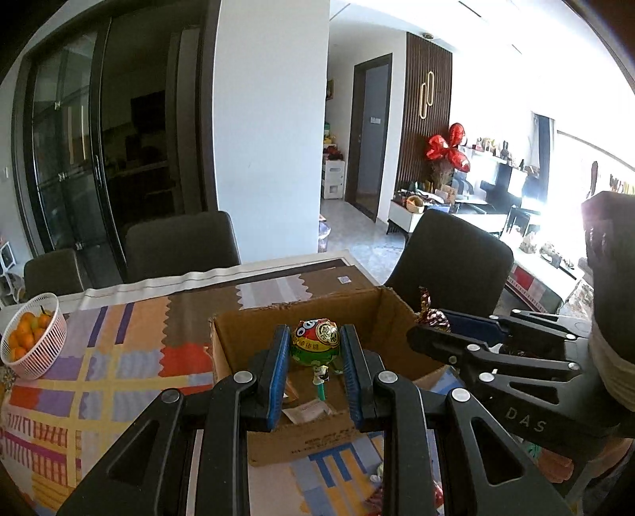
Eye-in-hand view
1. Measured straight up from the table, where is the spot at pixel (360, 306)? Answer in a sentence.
Measured up from the table, the spot at pixel (360, 306) is at 0.130 m.
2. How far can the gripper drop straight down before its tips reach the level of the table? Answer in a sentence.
The fingertips are 0.245 m off the table.
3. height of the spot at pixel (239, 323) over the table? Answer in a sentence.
Measured up from the table, the spot at pixel (239, 323) is at 0.138 m.
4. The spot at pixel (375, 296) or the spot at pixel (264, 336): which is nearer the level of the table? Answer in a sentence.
Of the spot at pixel (375, 296) and the spot at pixel (264, 336), the spot at pixel (264, 336) is lower.
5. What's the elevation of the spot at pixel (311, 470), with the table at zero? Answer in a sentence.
Measured up from the table, the spot at pixel (311, 470) is at 0.000 m.
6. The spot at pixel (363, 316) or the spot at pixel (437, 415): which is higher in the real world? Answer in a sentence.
The one that's higher is the spot at pixel (437, 415).
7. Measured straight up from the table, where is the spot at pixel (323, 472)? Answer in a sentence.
The spot at pixel (323, 472) is 0.000 m above the table.
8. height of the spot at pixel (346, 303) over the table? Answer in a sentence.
The spot at pixel (346, 303) is 0.140 m above the table.
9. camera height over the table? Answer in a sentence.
The lens's height over the table is 0.344 m.
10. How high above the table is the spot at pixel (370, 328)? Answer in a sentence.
Measured up from the table, the spot at pixel (370, 328) is at 0.076 m.
